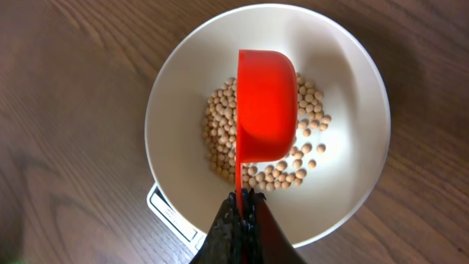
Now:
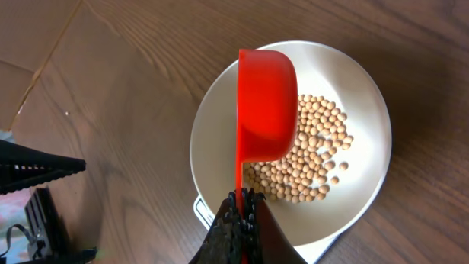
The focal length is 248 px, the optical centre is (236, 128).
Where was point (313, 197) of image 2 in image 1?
[289, 183]
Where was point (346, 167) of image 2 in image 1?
[323, 149]
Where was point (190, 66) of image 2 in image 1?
[131, 32]
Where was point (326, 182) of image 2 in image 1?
[301, 166]
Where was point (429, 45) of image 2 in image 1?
[397, 20]
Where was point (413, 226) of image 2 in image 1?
[381, 202]
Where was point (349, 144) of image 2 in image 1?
[326, 125]
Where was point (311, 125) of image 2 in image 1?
hidden
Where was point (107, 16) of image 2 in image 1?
out of view
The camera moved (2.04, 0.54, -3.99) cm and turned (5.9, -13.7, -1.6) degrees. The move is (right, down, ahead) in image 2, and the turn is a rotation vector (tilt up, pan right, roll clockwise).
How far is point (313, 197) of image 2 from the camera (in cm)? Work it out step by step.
Same point in image 1: (289, 183)
Lens distortion: small
With the camera's turn undone = (289, 183) rotated by (-5.9, 13.7, 1.6) degrees = (356, 219)
Parallax in x = 356 − 313 = 43 px
Pixels from centre = 356 − 236 = 120 px
Depth = (focal length × move right − pixels from centre × move ahead) ÷ parallax = (248 × 2.04 − 120 × (-3.99)) ÷ 43 = (505.92 − (-478.8)) ÷ 43 = 984.72 ÷ 43 = 22.9 cm
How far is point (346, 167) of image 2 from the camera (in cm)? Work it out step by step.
Same point in image 1: (323, 149)
Lens distortion: small
With the camera's turn undone = (323, 149) rotated by (-5.9, 13.7, 1.6) degrees = (398, 183)
Parallax in x = 398 − 346 = 52 px
Pixels from centre = 398 − 236 = 162 px
Depth = (focal length × move right − pixels from centre × move ahead) ÷ parallax = (248 × 2.04 − 162 × (-3.99)) ÷ 52 = (505.92 − (-646.38)) ÷ 52 = 1152.3 ÷ 52 = 22.2 cm
